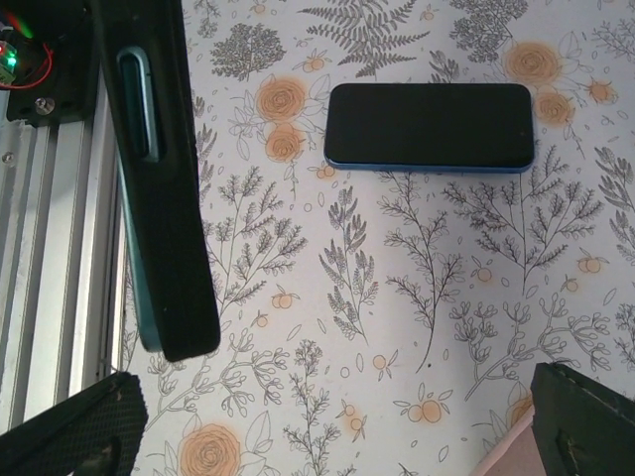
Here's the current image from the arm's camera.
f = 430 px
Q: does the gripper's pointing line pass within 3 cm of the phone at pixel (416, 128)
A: No.
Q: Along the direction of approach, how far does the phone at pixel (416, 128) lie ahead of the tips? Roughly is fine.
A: About 24 cm.
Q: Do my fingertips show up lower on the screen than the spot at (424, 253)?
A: Yes.
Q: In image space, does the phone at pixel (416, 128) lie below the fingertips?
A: No.
